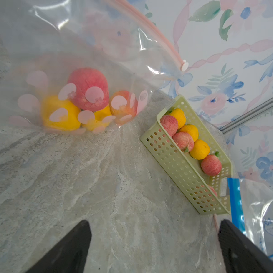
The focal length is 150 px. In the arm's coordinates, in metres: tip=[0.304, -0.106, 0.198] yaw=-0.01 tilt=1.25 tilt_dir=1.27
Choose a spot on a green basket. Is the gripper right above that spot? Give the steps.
Green basket: at (179, 170)
Going straight down, the gripper lands at: (67, 249)
Offset right in the picture ≈ 0.198 m
Offset up in the picture ≈ 0.158 m
Picture right, in the arm's axes = (cos(yaw), sin(yaw)) = (cos(-0.01), sin(-0.01)) = (1.000, -0.010)
Picture up, in the arm's axes = (-sin(yaw), cos(yaw)) = (0.010, 1.000)
Move = offset right × picture right + offset up × picture up = 0.198 × (1.000, -0.010) + 0.158 × (0.010, 1.000) = (0.200, 0.156) m
Target = tip + move = (0.304, -0.106) + (0.200, 0.156) = (0.504, 0.050) m
Length of the move = √(0.200² + 0.156²) = 0.254 m
Lined up (within 0.02 m)? 0.254 ≥ 0.02, so no
